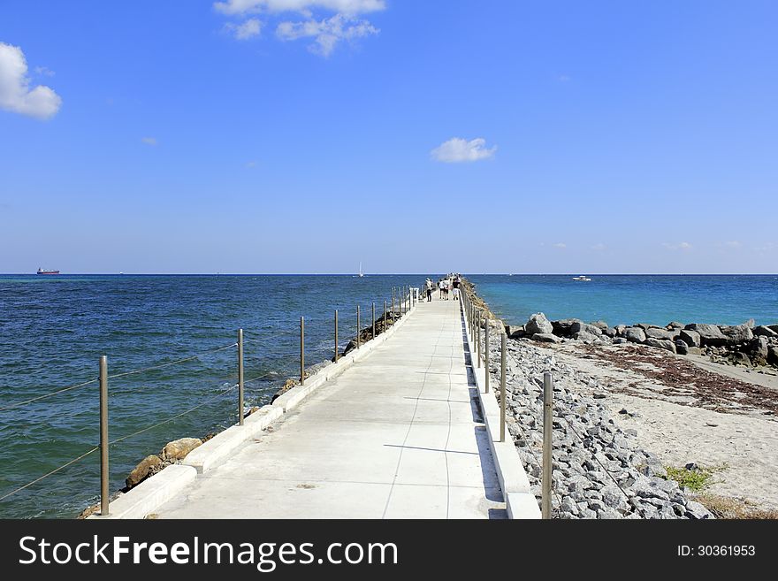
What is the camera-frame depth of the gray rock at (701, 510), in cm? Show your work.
Edges: (685, 506), (714, 516)
Physical size across the line of sight ≈ 33.1 cm
Apparent size = √((714 − 685)² + (516 − 506)²) = 31 px
Focal length ≈ 610 px
Distance = focal length × physical size ÷ apparent size = 610 × 33.1 ÷ 31 = 651.3 cm
